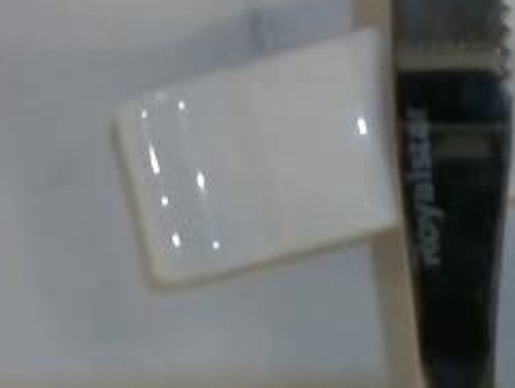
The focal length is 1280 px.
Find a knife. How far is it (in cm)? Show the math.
Position in the image: (452, 111)
Opposite edges: (409, 247), (498, 243)
Span in the image = sqrt((498 - 409)^2 + (247 - 243)^2) = 89 px
Actual span: about 1.3 cm
Distance from the camera = focal length * actual span / span in the image = 1280 * 1.3 / 89 = 18.7 cm
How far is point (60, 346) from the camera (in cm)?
22.1
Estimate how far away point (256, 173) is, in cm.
20.2
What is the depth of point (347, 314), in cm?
21.3
